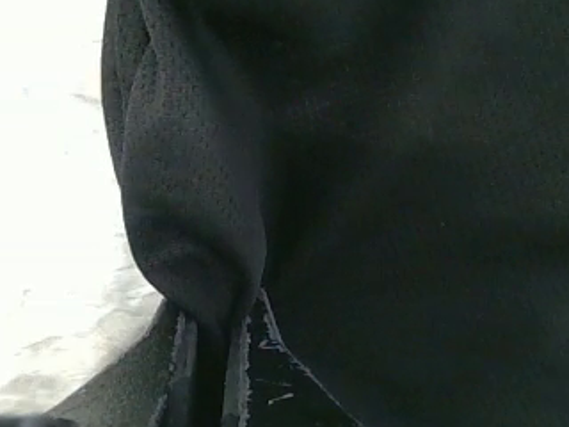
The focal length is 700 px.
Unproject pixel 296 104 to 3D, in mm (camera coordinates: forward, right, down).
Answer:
(133, 2, -21)

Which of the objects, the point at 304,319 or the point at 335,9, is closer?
the point at 335,9

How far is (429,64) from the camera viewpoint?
13.4 centimetres

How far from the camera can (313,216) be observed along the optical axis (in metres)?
0.144

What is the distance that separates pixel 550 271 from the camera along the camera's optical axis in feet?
0.497

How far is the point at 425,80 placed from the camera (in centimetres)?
13.5

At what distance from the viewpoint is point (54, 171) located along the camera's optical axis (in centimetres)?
14.2

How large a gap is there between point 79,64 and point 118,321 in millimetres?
57

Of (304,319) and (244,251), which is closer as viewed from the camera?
(244,251)

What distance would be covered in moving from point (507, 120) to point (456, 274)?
0.035 meters

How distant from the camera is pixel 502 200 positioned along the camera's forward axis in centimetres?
14.5

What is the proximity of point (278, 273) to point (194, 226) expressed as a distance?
3.1cm

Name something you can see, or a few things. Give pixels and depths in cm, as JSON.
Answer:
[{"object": "black cloth", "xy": [203, 248], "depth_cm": 12.5}]

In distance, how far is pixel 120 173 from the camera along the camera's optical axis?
0.136 metres

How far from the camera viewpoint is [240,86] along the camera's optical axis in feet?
0.421

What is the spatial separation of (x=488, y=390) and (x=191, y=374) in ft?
0.305

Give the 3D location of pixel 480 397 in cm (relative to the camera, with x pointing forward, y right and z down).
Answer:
(16.3, 4.5, 4.3)
